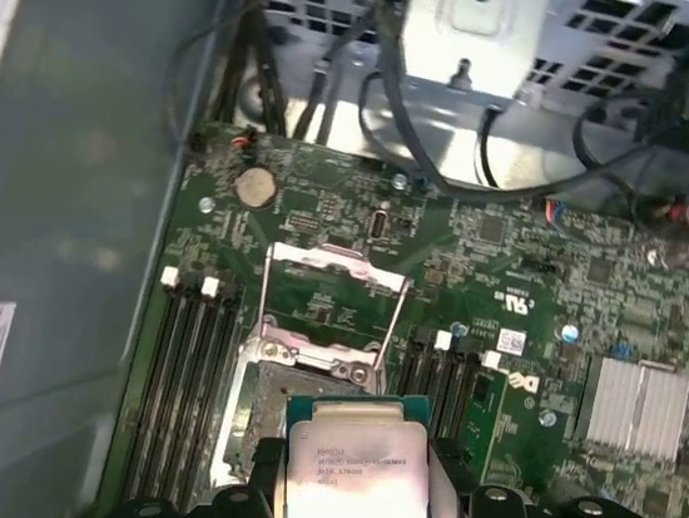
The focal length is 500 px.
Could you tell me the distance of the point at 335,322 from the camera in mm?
254

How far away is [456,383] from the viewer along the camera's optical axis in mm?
249

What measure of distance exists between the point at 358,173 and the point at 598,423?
170 millimetres

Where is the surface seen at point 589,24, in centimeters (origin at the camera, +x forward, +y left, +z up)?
(21.1, -10.3, 9.9)

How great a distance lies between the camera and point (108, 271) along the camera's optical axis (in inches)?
8.25

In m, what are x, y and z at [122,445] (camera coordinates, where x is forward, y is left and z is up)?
(0.247, 0.113, -0.095)

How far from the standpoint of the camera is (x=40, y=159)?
5.46 inches

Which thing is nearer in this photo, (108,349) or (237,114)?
(108,349)

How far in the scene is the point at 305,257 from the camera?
256mm

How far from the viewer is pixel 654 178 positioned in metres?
0.268

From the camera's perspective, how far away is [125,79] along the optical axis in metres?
0.182

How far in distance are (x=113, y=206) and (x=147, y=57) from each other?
61mm

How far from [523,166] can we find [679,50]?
84 millimetres

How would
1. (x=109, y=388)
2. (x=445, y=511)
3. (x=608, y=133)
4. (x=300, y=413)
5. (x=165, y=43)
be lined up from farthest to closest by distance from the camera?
(x=608, y=133)
(x=109, y=388)
(x=165, y=43)
(x=300, y=413)
(x=445, y=511)

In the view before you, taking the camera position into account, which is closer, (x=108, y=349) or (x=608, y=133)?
(x=108, y=349)

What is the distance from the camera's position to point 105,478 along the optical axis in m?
0.246

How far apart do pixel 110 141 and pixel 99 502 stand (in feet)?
0.599

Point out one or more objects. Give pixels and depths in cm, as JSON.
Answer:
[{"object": "cpu cover", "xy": [338, 260], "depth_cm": 25.6}]
